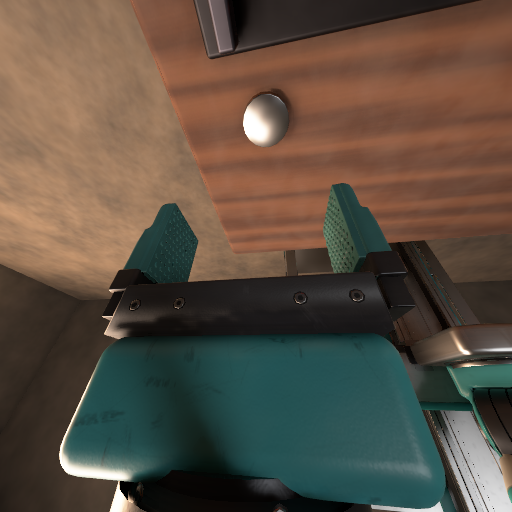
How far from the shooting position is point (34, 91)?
77.7 centimetres

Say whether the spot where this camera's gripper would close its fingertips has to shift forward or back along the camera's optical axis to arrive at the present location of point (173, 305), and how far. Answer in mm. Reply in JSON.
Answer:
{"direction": "back", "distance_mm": 61}

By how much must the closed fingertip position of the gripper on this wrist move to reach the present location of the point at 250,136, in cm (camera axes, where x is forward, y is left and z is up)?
(10.7, 0.6, 12.3)

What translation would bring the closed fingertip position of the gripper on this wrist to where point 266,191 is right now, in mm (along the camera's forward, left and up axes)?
(181, -19, 80)

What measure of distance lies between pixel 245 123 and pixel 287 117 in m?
0.050

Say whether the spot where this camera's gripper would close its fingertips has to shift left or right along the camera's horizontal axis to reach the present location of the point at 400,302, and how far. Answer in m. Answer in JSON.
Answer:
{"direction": "right", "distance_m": 0.050}

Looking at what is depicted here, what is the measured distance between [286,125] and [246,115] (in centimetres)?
4.9

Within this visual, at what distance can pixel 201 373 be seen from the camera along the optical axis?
5.3 cm

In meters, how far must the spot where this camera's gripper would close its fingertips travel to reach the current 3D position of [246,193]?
0.202

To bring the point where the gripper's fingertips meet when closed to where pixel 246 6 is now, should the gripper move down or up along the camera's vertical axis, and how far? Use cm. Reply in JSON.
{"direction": "up", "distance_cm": 17.7}

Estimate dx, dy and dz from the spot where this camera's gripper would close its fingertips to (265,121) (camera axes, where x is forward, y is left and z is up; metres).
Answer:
(0.090, -0.012, 0.130)

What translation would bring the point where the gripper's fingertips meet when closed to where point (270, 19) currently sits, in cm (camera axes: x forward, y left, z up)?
(3.0, -1.3, 17.3)

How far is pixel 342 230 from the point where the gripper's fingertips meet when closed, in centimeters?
5.9

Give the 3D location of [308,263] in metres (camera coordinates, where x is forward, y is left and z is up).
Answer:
(1.056, -0.295, -0.042)

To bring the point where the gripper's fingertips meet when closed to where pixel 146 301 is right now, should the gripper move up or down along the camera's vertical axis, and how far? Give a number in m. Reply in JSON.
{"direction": "down", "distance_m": 0.044}

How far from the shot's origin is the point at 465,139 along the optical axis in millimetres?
242

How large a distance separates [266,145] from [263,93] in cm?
5.2

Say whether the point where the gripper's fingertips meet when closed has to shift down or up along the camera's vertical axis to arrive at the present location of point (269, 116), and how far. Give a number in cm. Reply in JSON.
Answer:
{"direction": "up", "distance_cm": 13.3}

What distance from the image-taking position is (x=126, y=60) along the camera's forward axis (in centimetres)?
69.9

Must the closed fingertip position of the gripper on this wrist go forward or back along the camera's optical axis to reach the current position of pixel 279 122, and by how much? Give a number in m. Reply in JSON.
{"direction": "forward", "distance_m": 0.092}
